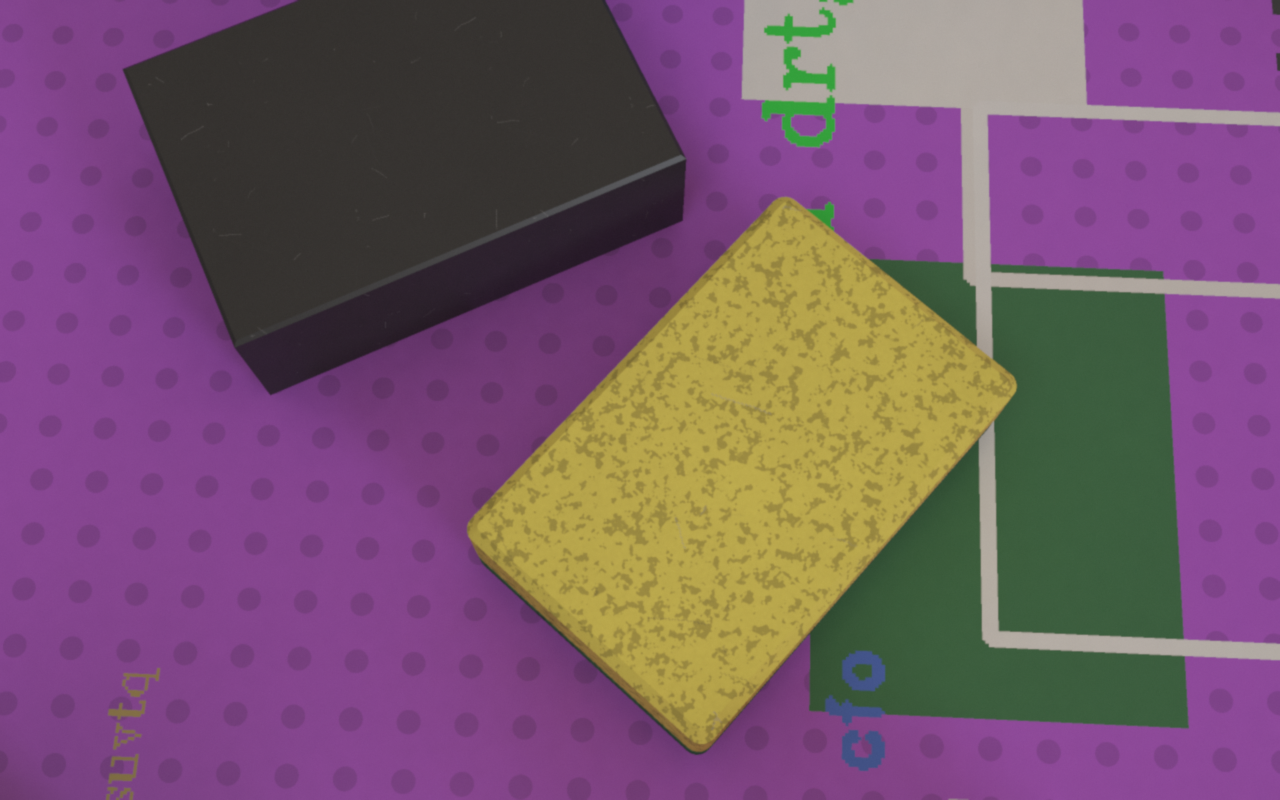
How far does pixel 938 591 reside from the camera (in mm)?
297

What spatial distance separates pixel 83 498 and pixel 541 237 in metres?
0.10

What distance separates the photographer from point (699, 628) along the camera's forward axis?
269 millimetres

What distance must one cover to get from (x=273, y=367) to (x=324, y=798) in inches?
3.13

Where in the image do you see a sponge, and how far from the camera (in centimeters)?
(739, 471), 27.7 centimeters

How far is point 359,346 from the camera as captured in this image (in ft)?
1.00

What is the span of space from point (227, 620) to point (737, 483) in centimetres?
10.0

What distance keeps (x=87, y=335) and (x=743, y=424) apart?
0.13m

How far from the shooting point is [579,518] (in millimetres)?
275

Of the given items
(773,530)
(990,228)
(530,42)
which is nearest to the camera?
(773,530)

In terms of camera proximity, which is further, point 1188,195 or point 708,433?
point 1188,195

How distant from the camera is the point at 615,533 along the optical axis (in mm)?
274

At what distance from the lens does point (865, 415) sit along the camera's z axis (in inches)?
11.04

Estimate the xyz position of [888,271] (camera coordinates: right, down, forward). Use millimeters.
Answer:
(50, -26, 316)

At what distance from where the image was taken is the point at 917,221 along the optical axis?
319mm

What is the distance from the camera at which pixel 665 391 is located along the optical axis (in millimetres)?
282

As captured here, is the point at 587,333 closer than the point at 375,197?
No

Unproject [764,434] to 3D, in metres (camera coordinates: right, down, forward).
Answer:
(0.022, 0.006, 0.279)
